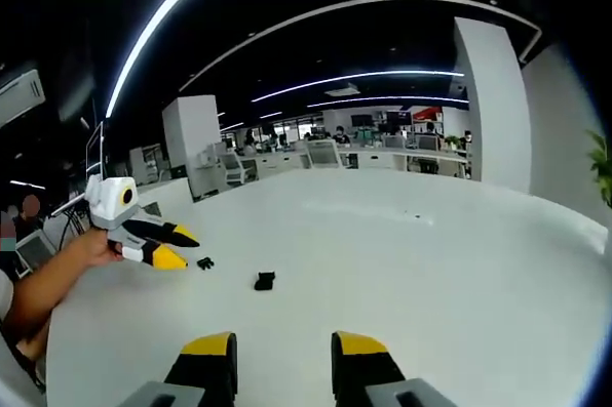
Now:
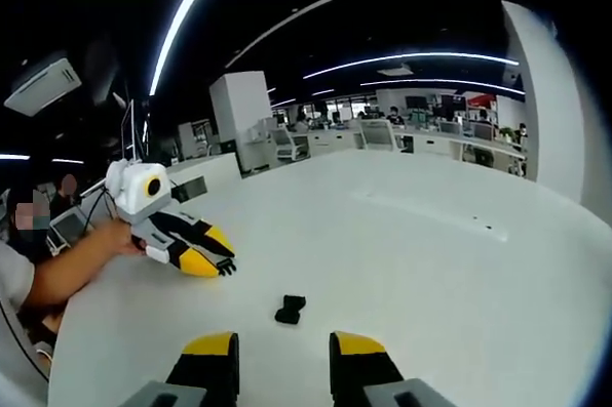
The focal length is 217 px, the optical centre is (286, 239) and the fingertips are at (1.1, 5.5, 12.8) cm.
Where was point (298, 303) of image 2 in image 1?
[270, 277]
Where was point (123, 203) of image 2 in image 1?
[102, 211]
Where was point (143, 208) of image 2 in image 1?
[119, 214]
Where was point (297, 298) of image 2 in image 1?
[268, 274]
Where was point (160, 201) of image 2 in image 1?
[132, 209]
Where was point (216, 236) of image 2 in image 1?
[183, 232]
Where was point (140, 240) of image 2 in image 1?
[116, 243]
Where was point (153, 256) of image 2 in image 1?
[128, 257]
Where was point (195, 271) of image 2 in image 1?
[167, 265]
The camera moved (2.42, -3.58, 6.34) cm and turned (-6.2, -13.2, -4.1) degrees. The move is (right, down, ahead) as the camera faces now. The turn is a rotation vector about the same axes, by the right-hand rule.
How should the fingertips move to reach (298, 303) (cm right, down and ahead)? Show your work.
In image 1: (270, 277)
Lens distortion: small
Corrected for the turn = (270, 277) rotated by (6.2, 13.2, 4.1) degrees = (318, 254)
Disparity in y = 254 - 303 = -49 px
Pixels from centre = 254 - 239 = 15 px
Depth = (focal length * move down - pixels from centre * move ahead) / disparity = (217 * (-3.58) - 15 * 6.34) / (-49) = (-776.86 - 95.1) / (-49) = -871.96 / (-49) = 17.8 cm
Right of the camera ~ 1.0 cm
Down from the camera ~ 5.5 cm
From the fingertips = (right, down, depth) - fingertips = (1.0, 5.5, 17.8) - (1.1, 5.5, 12.8) = (-0.1, 0.0, 5.0) cm
Between the fingers? no
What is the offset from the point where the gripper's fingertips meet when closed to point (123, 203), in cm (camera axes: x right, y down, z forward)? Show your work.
In image 1: (102, 211)
Lens distortion: too large to triangulate
Depth ~ 21.7 cm
Right of the camera ~ -20.8 cm
Down from the camera ~ -4.6 cm
From the fingertips = (right, down, depth) - fingertips = (-20.8, -4.6, 21.7) - (1.1, 5.5, 12.8) = (-21.9, -10.1, 8.9) cm
Between the fingers? no
